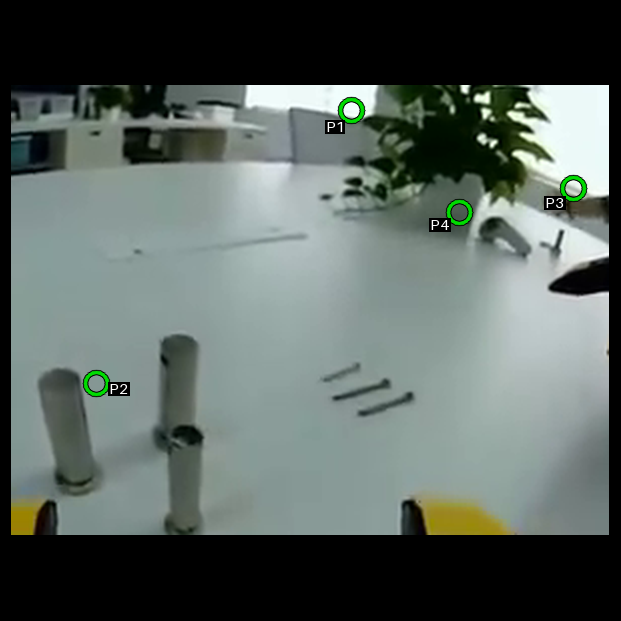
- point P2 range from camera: 247 mm
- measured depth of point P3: 2000 mm
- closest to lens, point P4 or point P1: point P4
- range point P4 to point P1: 2704 mm
